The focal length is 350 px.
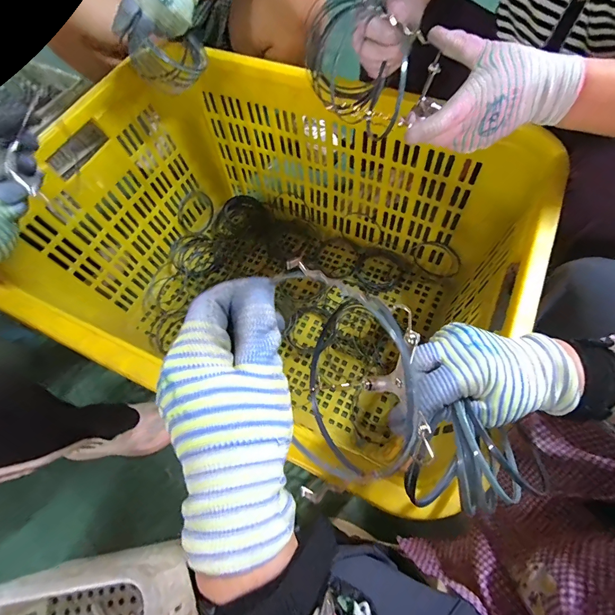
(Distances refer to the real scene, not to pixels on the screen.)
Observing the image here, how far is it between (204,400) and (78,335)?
0.366m

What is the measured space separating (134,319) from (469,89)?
893mm

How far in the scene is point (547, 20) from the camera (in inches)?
21.13

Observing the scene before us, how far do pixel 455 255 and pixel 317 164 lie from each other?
39.3 cm

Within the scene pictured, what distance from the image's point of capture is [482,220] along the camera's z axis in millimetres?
705

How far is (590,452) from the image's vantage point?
38.4 cm

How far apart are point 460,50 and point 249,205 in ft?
2.488

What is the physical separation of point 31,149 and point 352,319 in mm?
659

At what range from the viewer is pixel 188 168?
0.954 meters

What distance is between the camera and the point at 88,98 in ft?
2.282

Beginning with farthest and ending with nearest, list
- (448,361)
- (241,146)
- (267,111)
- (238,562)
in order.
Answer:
(241,146), (267,111), (448,361), (238,562)

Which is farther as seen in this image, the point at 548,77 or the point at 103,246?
the point at 103,246

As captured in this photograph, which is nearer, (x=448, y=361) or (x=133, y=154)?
(x=448, y=361)

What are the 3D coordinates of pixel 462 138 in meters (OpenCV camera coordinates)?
(0.176, -0.192, 0.380)

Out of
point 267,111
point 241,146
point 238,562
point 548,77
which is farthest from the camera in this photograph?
point 241,146

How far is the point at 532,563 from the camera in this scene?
0.332 m

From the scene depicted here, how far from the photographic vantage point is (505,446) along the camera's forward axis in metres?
0.314

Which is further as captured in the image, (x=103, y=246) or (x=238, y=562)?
(x=103, y=246)

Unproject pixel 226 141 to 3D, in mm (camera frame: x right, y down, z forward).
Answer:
(-207, -429, 898)

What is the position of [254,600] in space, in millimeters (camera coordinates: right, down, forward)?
(-25, 142, 173)

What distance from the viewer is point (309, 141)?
0.774m

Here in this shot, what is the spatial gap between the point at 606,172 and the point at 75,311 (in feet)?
3.332

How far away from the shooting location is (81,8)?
2.629 feet
